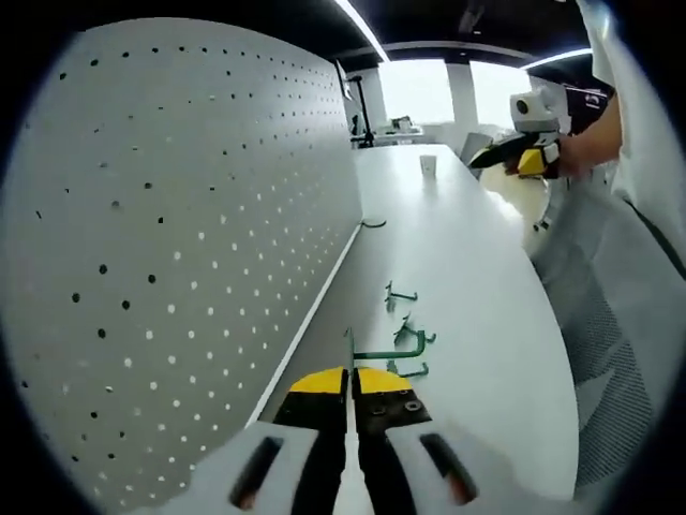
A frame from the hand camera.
Q: Which is farther out, pixel [161, 267] or pixel [504, 279]?
[A] pixel [161, 267]
[B] pixel [504, 279]
A: B
Q: What's the straight distance from pixel [161, 267] over to pixel [504, 279]?
[A] 28.1 centimeters
[B] 41.1 centimeters
A: B
Q: Which is more close to camera, pixel [436, 408] or pixel [402, 87]?
[A] pixel [436, 408]
[B] pixel [402, 87]
A: A
Q: Which one is closer to the lens, pixel [516, 149] or pixel [271, 128], in this image?
[A] pixel [516, 149]
[B] pixel [271, 128]
A: B
Q: What is the depth value of pixel [479, 311]?
[A] 12.1 centimeters
[B] 26.0 centimeters
A: B
